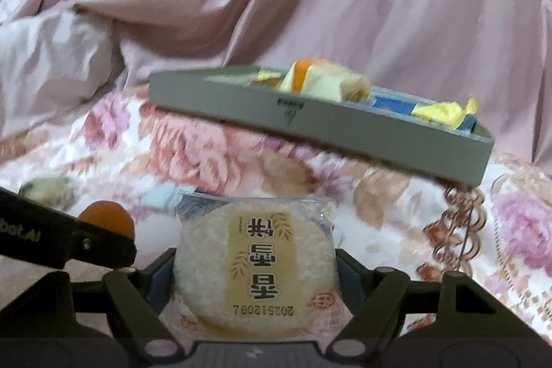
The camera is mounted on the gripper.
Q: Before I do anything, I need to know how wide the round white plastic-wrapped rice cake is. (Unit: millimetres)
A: Edge to edge, the round white plastic-wrapped rice cake spans 64 millimetres.
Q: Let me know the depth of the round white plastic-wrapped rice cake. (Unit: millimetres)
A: The camera is separated from the round white plastic-wrapped rice cake by 123 millimetres.
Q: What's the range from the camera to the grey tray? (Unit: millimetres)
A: The grey tray appears at a camera distance of 213 millimetres.
